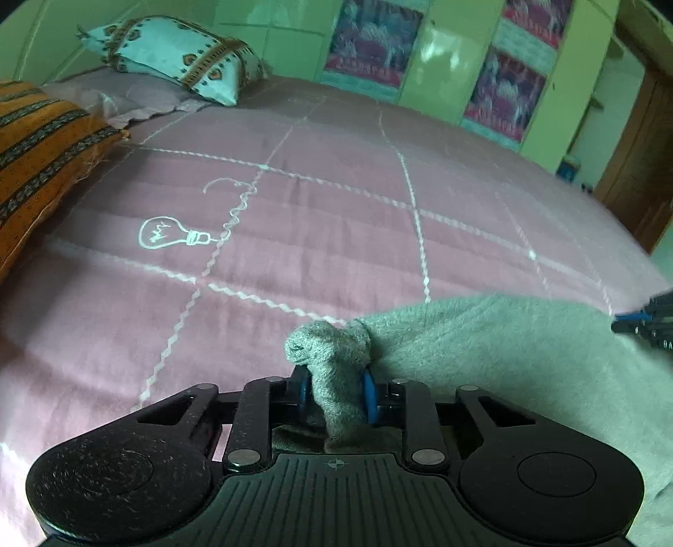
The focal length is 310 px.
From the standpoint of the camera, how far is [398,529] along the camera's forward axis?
0.04m

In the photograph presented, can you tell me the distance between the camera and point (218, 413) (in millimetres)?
86

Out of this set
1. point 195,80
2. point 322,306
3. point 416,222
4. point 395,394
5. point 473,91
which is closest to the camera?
point 395,394

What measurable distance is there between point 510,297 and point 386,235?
0.11m

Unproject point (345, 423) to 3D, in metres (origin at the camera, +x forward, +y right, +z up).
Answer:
(0.116, 0.004, -0.050)

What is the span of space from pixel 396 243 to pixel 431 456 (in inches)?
7.86

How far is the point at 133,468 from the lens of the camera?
1.95 inches

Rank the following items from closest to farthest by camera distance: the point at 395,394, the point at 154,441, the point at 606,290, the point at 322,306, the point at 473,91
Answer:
the point at 154,441 → the point at 395,394 → the point at 322,306 → the point at 606,290 → the point at 473,91

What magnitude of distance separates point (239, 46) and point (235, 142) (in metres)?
0.37

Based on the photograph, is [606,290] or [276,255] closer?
[276,255]

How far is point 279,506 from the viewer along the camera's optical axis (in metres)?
0.05

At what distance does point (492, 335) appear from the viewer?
0.586ft

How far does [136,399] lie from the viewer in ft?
0.37

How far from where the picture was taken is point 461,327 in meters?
0.18

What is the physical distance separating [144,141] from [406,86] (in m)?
1.44

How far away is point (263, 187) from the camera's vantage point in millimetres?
256

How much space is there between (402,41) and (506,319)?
1.55 meters

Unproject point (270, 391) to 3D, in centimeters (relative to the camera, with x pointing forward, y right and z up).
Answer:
(9.4, -2.1, -3.1)

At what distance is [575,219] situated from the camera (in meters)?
0.54

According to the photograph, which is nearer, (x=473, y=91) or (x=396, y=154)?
(x=396, y=154)

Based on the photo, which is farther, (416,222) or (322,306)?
(416,222)

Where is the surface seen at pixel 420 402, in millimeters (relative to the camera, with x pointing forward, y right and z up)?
(88, 25, -32)

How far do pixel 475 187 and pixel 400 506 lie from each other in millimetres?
459
